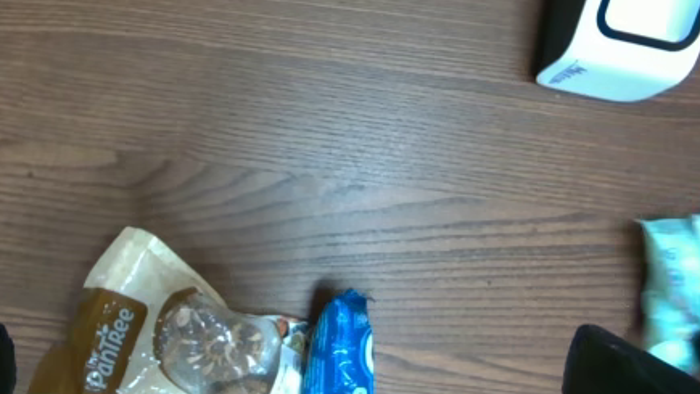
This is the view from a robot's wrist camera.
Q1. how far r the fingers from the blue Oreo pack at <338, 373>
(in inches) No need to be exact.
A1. 11 inches.

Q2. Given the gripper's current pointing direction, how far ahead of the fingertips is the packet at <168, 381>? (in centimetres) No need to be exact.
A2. 18 centimetres.

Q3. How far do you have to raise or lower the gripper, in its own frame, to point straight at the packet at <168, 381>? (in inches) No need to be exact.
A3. Shift 8 inches down.

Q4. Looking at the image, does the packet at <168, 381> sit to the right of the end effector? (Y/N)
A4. N.

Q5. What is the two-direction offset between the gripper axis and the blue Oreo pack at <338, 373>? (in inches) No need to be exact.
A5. Right by 1 inch / down by 8 inches.

